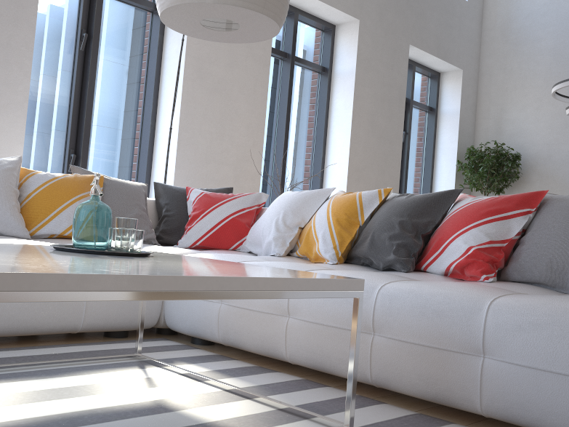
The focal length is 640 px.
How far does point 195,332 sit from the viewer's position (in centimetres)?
296

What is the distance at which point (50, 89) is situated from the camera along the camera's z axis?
5061 millimetres

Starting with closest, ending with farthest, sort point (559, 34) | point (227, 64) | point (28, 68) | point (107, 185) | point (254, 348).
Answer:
point (254, 348) → point (107, 185) → point (28, 68) → point (227, 64) → point (559, 34)

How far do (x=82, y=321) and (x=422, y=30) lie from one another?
6435mm

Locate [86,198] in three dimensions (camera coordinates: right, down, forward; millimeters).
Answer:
(-1083, -83, 3497)

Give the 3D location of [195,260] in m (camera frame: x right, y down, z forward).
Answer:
(-0.29, 0.15, 2.09)

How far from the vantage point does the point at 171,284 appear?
137 centimetres

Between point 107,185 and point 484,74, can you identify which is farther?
point 484,74

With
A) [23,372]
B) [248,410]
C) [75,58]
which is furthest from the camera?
[75,58]

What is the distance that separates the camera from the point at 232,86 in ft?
19.1

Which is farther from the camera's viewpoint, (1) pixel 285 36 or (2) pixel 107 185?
(1) pixel 285 36

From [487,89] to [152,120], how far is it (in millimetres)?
5280

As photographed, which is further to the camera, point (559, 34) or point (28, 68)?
point (559, 34)

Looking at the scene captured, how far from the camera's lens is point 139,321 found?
2.57 meters

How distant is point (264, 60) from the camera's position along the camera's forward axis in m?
6.09

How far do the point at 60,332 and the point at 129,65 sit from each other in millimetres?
3339

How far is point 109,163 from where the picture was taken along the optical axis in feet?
17.9

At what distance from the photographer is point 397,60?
7653mm

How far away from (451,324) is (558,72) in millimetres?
7265

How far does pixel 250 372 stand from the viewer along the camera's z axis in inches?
98.3

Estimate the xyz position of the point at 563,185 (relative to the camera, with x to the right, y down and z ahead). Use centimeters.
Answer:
(350, -35, 816)

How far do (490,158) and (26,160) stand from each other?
223 inches

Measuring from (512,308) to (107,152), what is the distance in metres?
4.20
